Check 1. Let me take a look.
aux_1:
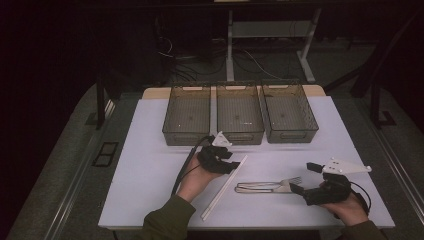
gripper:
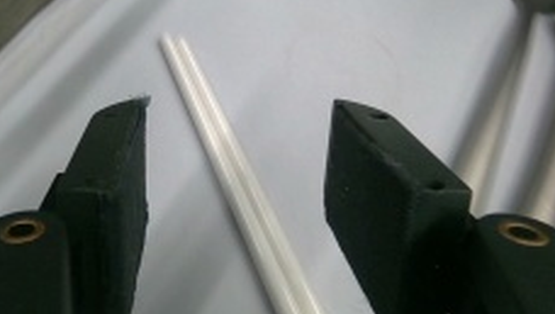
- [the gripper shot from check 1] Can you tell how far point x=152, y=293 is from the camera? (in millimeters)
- The depth is 140 mm.
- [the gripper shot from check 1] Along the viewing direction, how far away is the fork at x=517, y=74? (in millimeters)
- It's 196 mm away.
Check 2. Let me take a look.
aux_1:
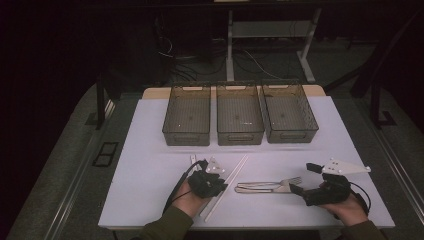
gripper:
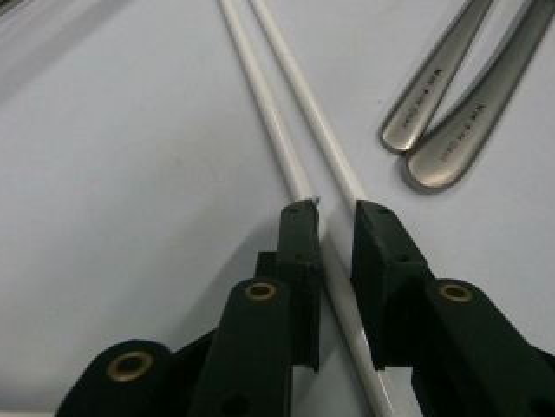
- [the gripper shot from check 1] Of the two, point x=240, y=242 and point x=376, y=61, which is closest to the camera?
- Point x=240, y=242, by the look of it.
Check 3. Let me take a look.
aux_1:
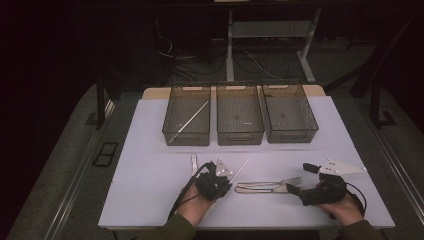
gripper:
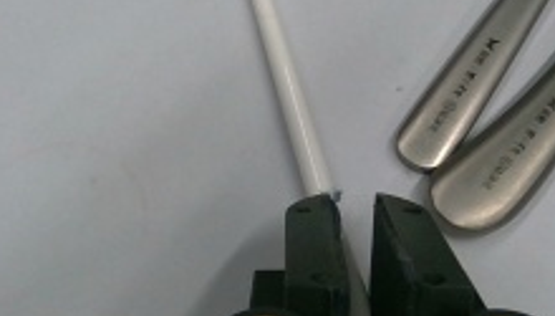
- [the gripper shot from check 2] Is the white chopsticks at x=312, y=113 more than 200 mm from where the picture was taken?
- No.
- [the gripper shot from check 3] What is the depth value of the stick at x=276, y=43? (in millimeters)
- Looks like 138 mm.
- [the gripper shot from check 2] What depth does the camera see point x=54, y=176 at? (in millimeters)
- That's 123 mm.
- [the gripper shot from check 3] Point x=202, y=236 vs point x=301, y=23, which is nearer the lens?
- Point x=202, y=236, I think.
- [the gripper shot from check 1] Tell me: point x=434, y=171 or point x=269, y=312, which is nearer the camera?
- The nearer one is point x=434, y=171.
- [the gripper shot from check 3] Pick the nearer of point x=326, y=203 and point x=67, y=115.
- Point x=326, y=203, by the look of it.
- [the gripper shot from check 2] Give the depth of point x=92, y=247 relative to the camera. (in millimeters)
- It's 114 mm away.
